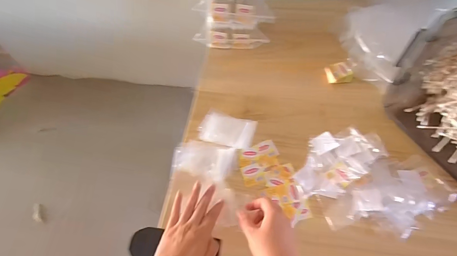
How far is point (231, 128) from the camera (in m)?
0.608
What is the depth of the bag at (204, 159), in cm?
57.5
